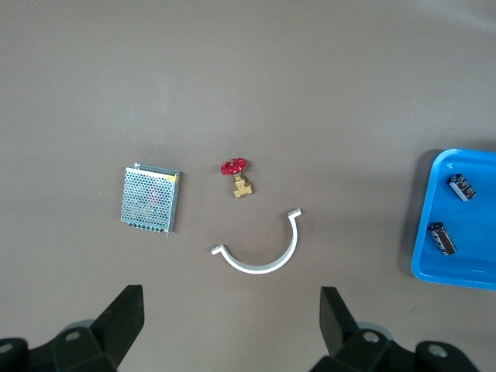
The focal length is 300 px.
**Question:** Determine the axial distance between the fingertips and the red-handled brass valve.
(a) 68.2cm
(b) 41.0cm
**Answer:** (b)

